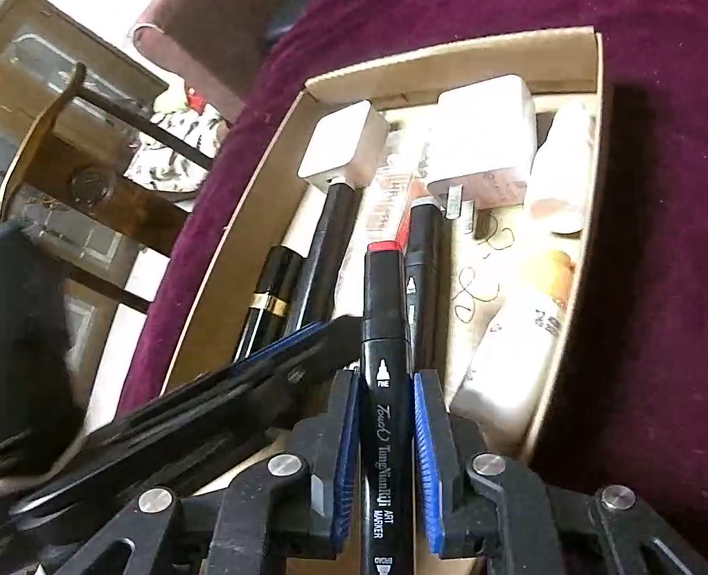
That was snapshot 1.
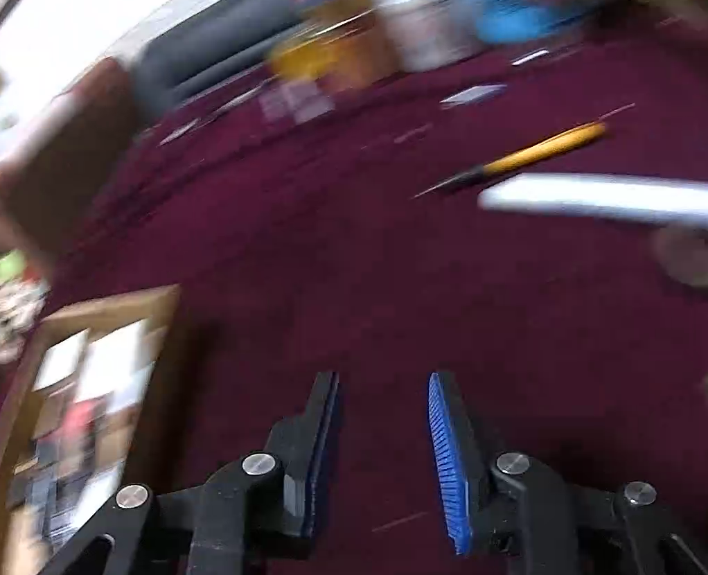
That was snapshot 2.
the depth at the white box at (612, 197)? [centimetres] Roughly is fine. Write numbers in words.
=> twenty centimetres
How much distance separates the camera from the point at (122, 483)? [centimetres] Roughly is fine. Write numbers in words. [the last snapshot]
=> twenty centimetres
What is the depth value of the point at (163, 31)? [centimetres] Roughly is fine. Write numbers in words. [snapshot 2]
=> one hundred forty-five centimetres
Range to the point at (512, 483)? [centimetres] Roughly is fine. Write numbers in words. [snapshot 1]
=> seven centimetres
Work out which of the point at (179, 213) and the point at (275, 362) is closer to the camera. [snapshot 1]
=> the point at (275, 362)
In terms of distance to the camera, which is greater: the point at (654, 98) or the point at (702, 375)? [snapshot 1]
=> the point at (654, 98)
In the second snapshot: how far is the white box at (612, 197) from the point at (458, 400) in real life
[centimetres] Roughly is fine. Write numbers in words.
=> seventeen centimetres
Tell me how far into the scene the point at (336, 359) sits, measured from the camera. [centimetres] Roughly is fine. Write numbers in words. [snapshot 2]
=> twenty-three centimetres
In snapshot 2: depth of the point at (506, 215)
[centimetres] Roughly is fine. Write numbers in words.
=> twenty-four centimetres
